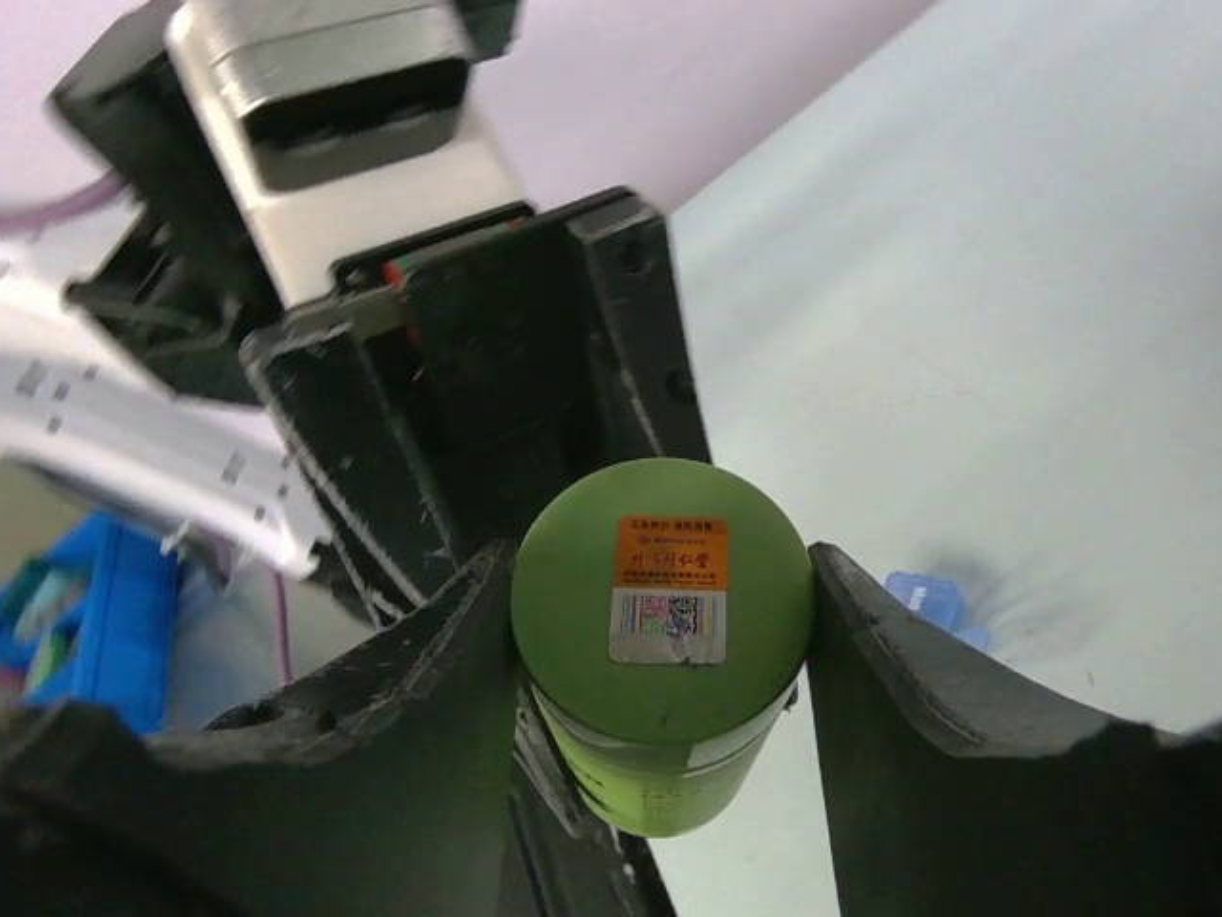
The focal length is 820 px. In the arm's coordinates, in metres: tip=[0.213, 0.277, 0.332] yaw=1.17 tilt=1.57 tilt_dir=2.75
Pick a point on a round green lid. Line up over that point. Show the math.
Round green lid: pixel (663, 568)
Spot straight below the gripper: (670, 556)
Offset right in the image ≈ 0.006 m
Offset up in the image ≈ -0.012 m
Image right, in the arm's axes = (cos(yaw), sin(yaw)) = (cos(1.17), sin(1.17)) = (0.390, 0.921)
Image up, in the arm's axes = (-sin(yaw), cos(yaw)) = (-0.921, 0.390)
Move = offset right × image right + offset up × image up = 0.006 × (0.390, 0.921) + (-0.012) × (-0.921, 0.390) = (0.013, 0.001) m
Target = tip + move = (0.213, 0.277) + (0.013, 0.001) = (0.226, 0.278) m
Distance to move = √(0.013² + 0.001²) = 0.013 m
Lined up before moving (within 0.02 m)? 0.013 < 0.02, so yes
